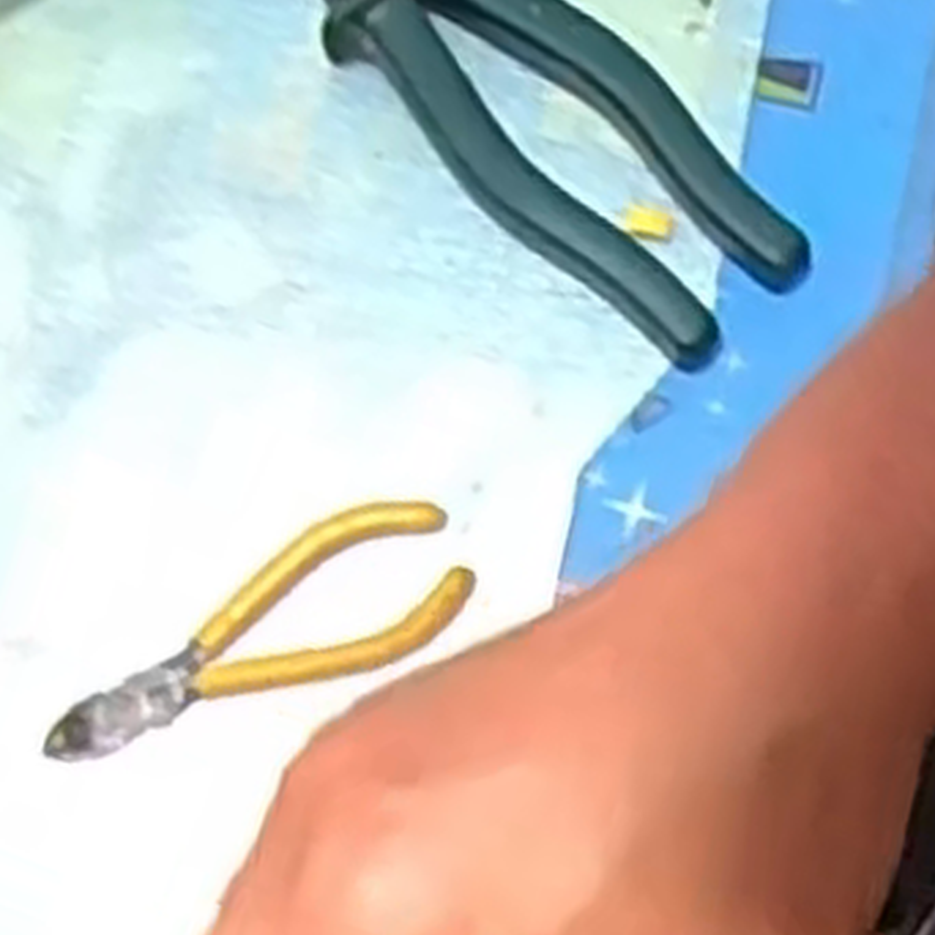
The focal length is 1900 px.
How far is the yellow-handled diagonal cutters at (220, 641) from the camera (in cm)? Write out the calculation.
Endpoints: (50, 728), (442, 530)
True span ≈ 10.6 cm
Apparent span = √((442 − 50)² + (728 − 530)²) = 439 px
Distance = focal length × true span / apparent span = 1900 × 10.6 / 439 = 45.9 cm
